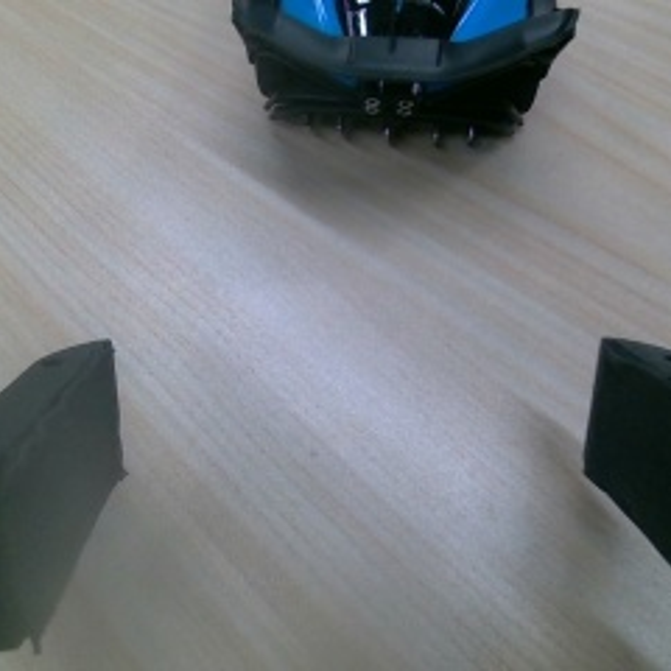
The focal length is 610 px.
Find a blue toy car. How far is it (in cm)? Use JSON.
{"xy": [401, 65], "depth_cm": 11.5}
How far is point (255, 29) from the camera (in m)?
0.122
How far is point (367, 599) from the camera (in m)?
0.102
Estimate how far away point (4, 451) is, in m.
0.064
